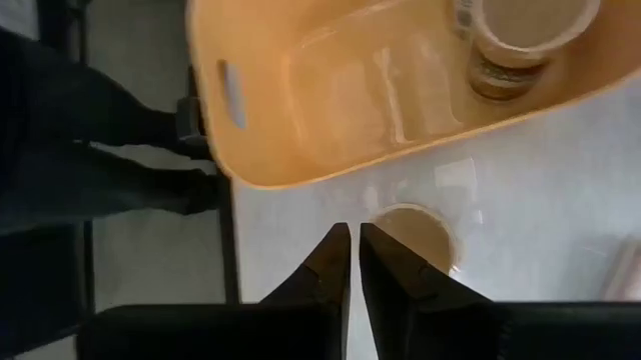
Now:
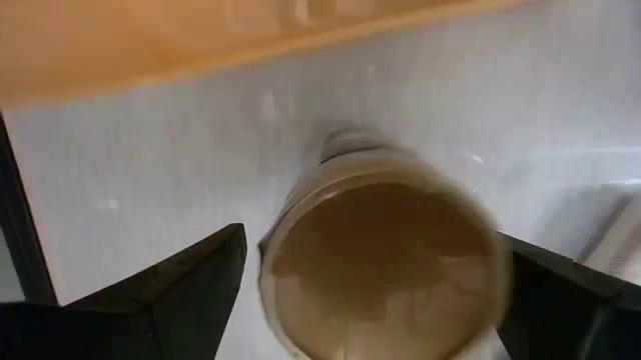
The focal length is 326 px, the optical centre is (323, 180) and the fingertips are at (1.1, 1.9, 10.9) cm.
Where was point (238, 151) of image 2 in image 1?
[349, 219]
